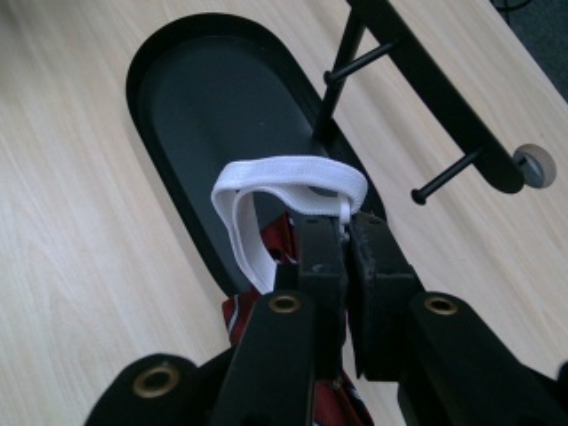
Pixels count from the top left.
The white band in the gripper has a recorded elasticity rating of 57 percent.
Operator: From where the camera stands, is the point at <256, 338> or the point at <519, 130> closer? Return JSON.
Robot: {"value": "point at <256, 338>"}
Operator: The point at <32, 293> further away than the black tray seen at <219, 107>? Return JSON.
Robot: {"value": false}
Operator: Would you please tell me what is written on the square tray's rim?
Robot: The tray isn't square; it is elongated with rounded ends, and no writing is visible on its rim.
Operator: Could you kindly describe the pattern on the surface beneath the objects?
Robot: It has a pale wood-grain pattern.
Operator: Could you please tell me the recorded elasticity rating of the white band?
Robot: 57 percent
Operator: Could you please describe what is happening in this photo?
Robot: A dark gripper is holding a loop of white elastic-looking band above a black, round-ended tray. Some dark red patterned fabric hangs below the band, and a black stand with pegs rises beside the tray. Everything is on or above a pale wood-grain surface.
